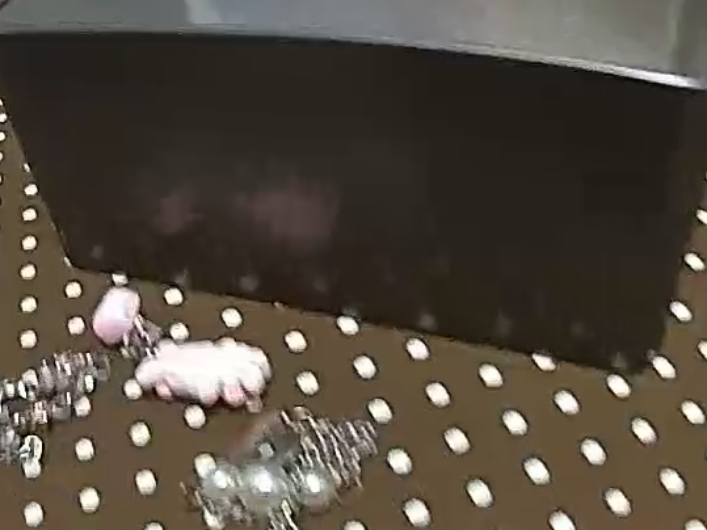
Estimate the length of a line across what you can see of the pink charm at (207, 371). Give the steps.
True span ≈ 2.7 cm
Edge pixels: (138, 368), (269, 374)
Span in the image = √((269 − 138)² + (374 − 368)²) = 131 px
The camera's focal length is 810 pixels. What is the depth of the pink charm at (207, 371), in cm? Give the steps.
Depth = focal length × true span / span in the image = 810 × 2.7 / 131 = 16.7 cm
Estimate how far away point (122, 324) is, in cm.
17.2
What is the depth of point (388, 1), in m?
0.207
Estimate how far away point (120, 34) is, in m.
0.135
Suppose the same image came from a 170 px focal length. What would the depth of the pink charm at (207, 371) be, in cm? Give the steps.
Depth = focal length × true span / span in the image = 170 × 2.7 / 131 = 3.5 cm
